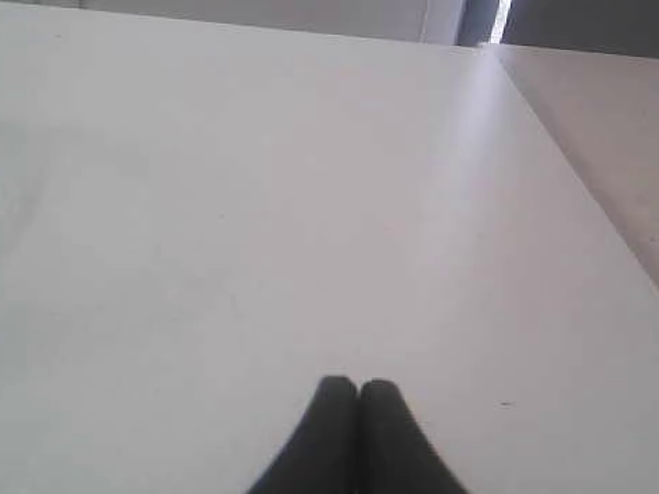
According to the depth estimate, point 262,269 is 15.6 inches from the camera.
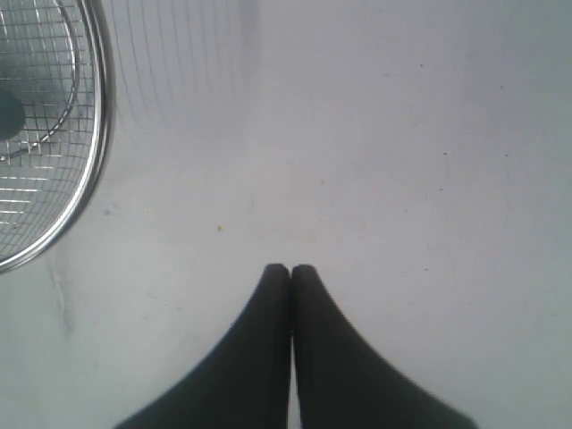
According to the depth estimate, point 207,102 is 8.5 inches from the camera.
